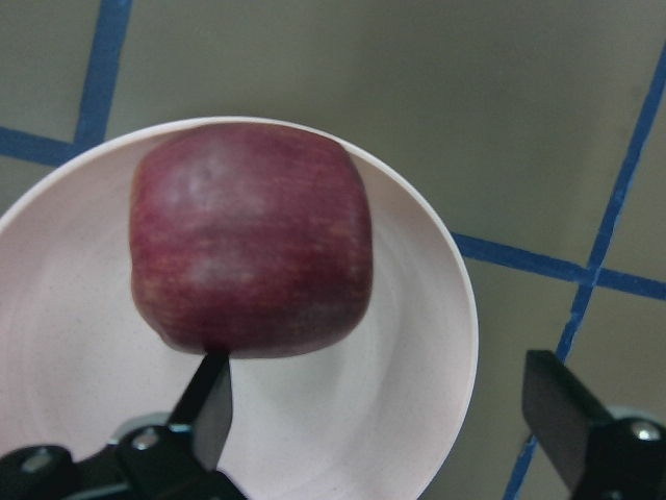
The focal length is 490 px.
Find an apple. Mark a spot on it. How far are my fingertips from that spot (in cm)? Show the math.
Where the fingertips would meet: at (376, 366), depth ≈ 15.9 cm
Apple: at (251, 229), depth ≈ 13.2 cm
Ahead = object depth - fingertip depth = 13.2 - 15.9 = -2.7 cm
Right of the fingertips ≈ -3.6 cm
Down from the fingertips ≈ -4.4 cm
Distance = sqrt(ahead^2 + right^2 + down^2) = sqrt((-2.7)^2 + (-3.6)^2 + (-4.4)^2) = 6.3 cm
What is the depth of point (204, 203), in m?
0.131
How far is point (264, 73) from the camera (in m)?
0.191
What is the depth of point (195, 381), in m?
0.126
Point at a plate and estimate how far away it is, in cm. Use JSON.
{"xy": [355, 419], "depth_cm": 22.8}
